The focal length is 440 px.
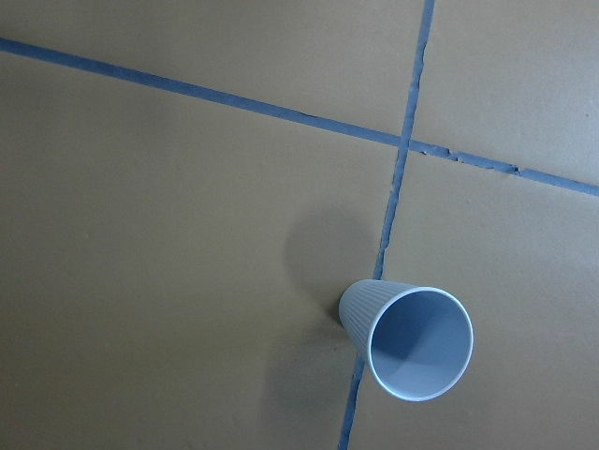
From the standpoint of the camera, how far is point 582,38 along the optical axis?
45.1 centimetres

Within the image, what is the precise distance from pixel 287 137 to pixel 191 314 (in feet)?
0.579

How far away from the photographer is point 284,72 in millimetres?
382

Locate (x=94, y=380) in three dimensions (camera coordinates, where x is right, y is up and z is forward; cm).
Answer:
(-17.2, -12.7, 36.3)

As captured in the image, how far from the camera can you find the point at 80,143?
0.349 metres

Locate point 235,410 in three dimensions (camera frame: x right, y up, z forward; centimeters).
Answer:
(-5.8, -16.4, 39.2)

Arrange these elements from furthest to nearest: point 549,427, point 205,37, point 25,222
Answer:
point 549,427 → point 205,37 → point 25,222

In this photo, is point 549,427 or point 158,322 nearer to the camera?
point 158,322

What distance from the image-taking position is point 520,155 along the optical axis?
44.3cm

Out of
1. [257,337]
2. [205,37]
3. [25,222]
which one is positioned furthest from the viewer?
[257,337]

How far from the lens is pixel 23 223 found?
34.3cm

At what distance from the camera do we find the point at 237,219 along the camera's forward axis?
1.252 ft

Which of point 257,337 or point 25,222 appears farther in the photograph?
point 257,337

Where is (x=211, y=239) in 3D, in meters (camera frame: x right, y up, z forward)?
(-0.076, -0.010, 0.378)

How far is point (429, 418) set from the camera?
43.9 centimetres

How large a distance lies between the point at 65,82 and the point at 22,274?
6.12 inches

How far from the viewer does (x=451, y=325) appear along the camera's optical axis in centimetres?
33.6

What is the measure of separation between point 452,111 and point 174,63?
260mm

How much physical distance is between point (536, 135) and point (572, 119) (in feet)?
0.155

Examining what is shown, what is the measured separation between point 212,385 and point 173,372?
0.036m

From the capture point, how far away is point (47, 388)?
1.163ft

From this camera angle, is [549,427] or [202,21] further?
[549,427]

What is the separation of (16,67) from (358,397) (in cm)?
40.7
